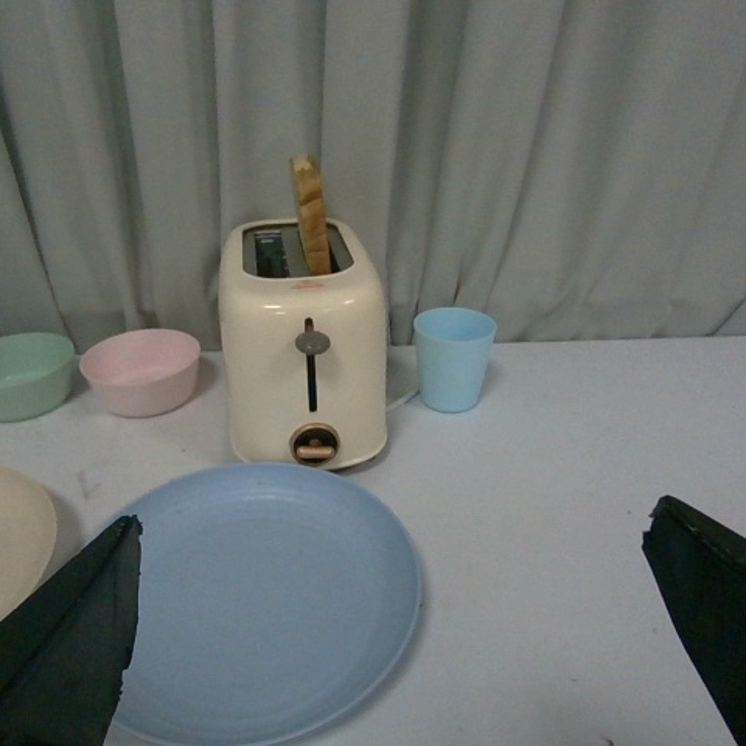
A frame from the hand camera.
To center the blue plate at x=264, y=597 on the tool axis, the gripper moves 4 cm to the left and 26 cm down.
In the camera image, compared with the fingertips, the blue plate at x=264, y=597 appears lower.
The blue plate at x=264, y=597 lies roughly 33 cm from the fingertips.
